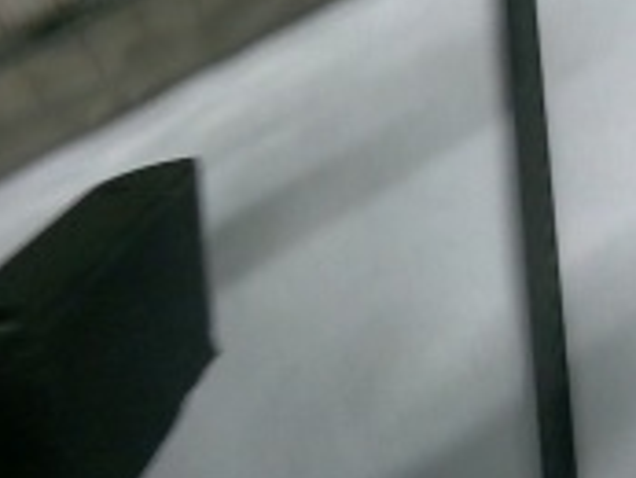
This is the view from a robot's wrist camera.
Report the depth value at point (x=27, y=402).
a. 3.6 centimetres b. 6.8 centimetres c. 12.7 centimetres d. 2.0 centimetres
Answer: b.
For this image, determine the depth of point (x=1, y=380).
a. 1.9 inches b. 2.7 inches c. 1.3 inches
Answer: b.
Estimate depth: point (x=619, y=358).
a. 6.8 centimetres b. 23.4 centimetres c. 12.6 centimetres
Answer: c.
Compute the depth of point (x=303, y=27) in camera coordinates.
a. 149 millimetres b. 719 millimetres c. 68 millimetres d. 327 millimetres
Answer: a.
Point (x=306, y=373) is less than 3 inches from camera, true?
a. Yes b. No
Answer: b.
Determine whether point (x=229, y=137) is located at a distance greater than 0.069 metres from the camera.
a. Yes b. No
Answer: a.
